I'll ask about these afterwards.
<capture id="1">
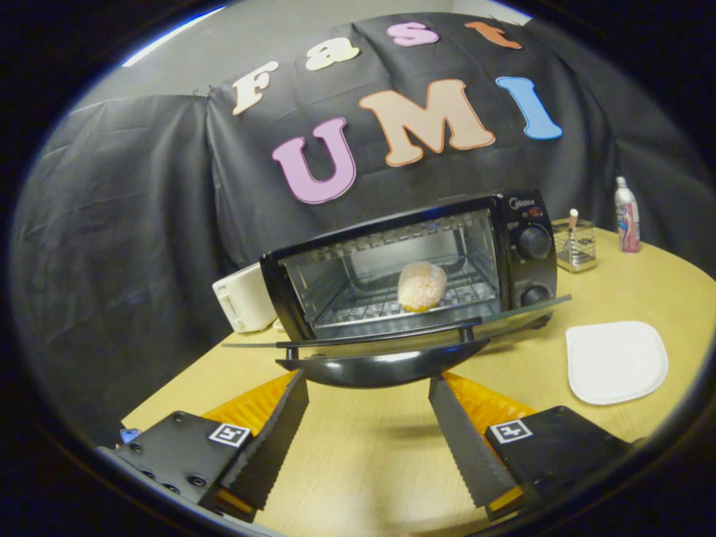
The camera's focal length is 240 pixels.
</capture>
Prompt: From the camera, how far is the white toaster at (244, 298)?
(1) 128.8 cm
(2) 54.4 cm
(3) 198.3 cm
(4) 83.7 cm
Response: (2) 54.4 cm

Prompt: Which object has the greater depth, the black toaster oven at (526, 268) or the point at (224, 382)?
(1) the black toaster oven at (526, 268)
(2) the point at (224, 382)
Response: (2) the point at (224, 382)

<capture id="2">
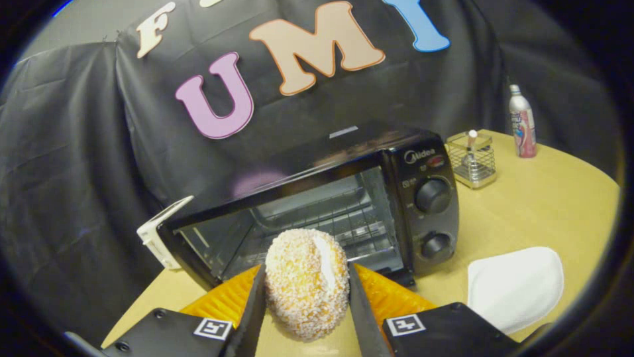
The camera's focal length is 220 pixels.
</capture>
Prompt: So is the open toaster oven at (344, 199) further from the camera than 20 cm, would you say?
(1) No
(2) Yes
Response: (2) Yes

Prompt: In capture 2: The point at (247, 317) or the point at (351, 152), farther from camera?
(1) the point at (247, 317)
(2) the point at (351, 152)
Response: (2) the point at (351, 152)

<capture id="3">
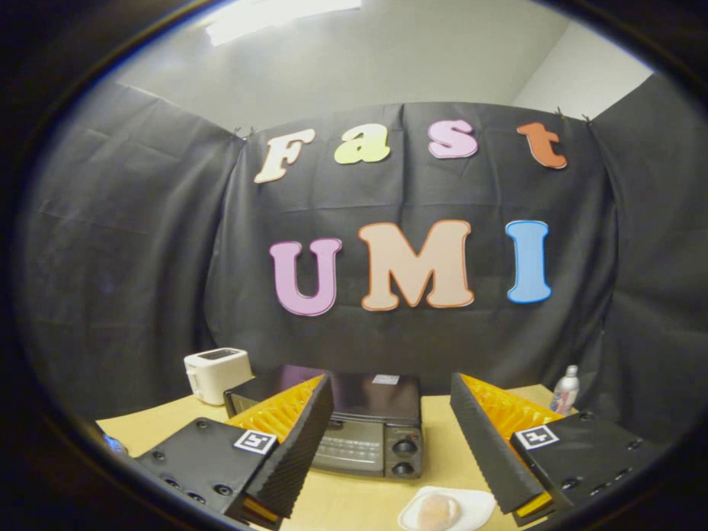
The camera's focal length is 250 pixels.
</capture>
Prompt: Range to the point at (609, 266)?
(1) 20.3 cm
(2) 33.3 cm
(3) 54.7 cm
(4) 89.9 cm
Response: (3) 54.7 cm

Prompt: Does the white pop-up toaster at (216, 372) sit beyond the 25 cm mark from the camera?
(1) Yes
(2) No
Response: (1) Yes

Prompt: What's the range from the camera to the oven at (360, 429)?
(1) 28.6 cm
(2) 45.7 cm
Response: (1) 28.6 cm

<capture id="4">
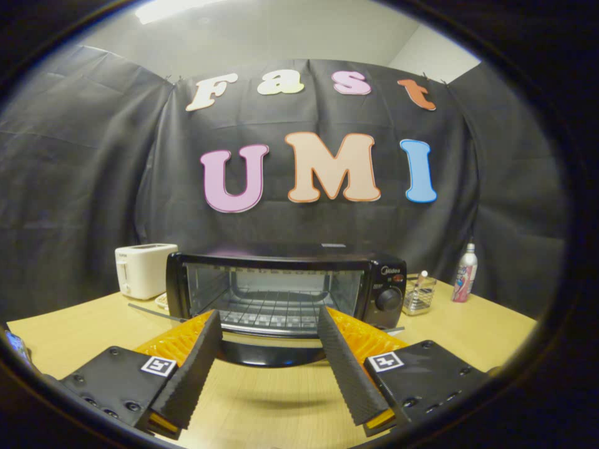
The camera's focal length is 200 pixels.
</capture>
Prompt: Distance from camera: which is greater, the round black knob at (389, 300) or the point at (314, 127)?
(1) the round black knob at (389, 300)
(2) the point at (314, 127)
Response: (2) the point at (314, 127)

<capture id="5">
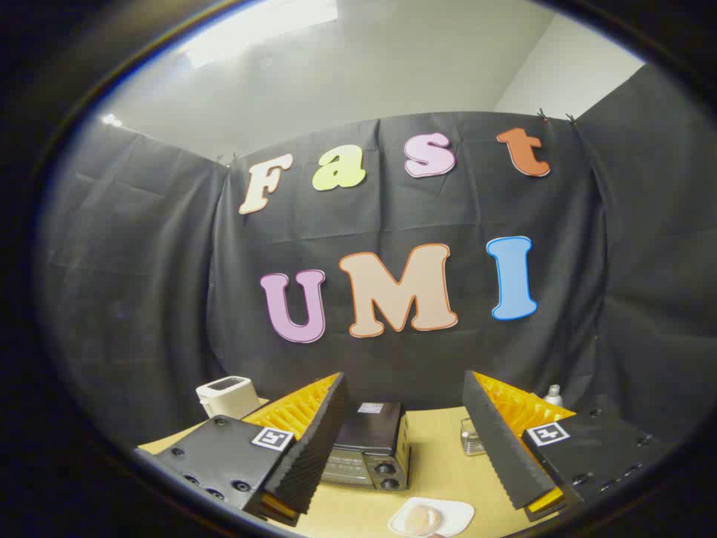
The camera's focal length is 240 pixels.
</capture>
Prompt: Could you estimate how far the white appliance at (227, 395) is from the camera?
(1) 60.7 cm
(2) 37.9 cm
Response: (1) 60.7 cm

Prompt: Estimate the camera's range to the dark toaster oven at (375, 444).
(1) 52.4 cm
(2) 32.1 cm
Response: (2) 32.1 cm

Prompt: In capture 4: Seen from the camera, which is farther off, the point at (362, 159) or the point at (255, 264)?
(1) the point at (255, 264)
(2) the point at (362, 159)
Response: (2) the point at (362, 159)

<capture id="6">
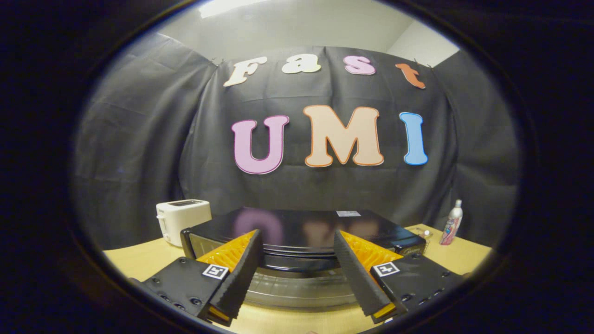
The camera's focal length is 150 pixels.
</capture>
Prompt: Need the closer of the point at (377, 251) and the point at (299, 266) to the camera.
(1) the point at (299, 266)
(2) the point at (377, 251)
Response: (2) the point at (377, 251)

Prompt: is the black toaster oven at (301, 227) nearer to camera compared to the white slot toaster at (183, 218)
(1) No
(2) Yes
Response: (2) Yes

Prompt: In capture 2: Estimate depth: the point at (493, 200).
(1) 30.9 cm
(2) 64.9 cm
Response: (1) 30.9 cm

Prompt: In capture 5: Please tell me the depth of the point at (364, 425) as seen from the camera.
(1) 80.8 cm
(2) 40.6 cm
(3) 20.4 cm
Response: (2) 40.6 cm

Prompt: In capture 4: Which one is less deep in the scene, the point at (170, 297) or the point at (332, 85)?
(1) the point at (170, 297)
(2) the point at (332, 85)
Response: (1) the point at (170, 297)

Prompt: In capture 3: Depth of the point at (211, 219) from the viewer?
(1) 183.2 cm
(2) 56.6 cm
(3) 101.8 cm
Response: (3) 101.8 cm

